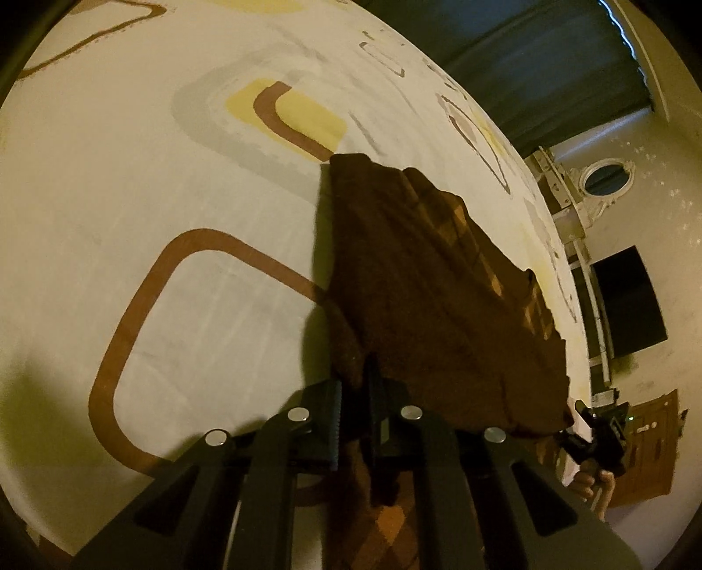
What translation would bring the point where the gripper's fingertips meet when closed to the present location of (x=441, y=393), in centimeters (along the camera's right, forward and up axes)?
(5.0, 0.8, -2.2)

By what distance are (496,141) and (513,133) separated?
7.901ft

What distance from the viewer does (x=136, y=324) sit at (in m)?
0.070

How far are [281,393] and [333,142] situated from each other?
0.163 meters

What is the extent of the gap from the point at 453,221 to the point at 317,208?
0.125 m

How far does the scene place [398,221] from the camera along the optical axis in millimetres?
162

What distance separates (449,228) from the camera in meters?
0.205

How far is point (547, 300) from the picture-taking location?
42.5 centimetres

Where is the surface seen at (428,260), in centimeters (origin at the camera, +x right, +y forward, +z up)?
(4.9, 17.0, 2.1)

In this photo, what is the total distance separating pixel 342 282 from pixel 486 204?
0.313 meters

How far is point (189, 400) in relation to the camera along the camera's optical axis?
7.4 cm

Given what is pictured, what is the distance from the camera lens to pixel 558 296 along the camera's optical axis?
20.73 inches

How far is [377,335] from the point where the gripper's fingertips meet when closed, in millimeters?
22

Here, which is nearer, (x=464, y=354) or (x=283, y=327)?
(x=283, y=327)

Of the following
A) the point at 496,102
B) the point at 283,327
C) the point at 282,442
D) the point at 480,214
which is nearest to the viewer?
the point at 282,442

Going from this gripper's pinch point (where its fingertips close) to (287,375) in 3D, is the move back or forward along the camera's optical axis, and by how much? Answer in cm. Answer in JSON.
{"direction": "back", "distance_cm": 3.1}

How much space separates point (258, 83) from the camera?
0.145 m

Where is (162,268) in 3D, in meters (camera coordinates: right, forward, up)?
(-0.072, 0.081, 0.009)

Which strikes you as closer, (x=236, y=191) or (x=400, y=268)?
(x=236, y=191)

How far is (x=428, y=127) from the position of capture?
315 mm

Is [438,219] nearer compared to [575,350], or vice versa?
[438,219]

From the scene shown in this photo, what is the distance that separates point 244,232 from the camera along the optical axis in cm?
10.8

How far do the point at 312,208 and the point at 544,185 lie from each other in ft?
9.860

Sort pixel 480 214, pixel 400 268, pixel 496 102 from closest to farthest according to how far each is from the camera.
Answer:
pixel 400 268 < pixel 480 214 < pixel 496 102

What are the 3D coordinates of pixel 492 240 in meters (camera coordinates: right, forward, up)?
(0.174, 0.298, 0.065)

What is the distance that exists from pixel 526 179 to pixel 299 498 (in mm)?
1324

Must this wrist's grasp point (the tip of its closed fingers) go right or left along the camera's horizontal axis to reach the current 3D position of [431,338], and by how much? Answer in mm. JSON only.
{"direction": "right", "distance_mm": 44}
